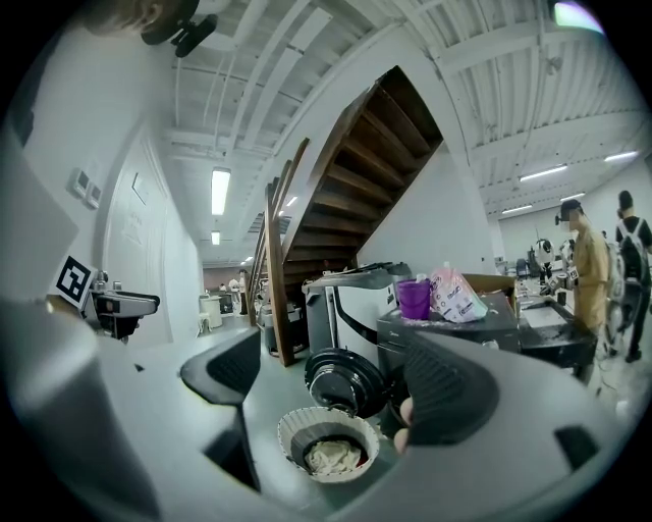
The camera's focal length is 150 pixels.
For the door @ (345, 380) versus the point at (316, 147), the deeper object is the point at (316, 147).
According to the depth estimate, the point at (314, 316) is 1.2 m from the camera.
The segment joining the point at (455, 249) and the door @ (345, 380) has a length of 1.8 m.
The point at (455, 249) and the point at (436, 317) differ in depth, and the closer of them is the point at (436, 317).
